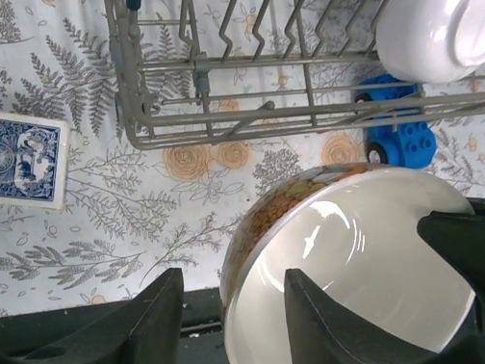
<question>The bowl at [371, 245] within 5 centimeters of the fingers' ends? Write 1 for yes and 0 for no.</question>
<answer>0</answer>
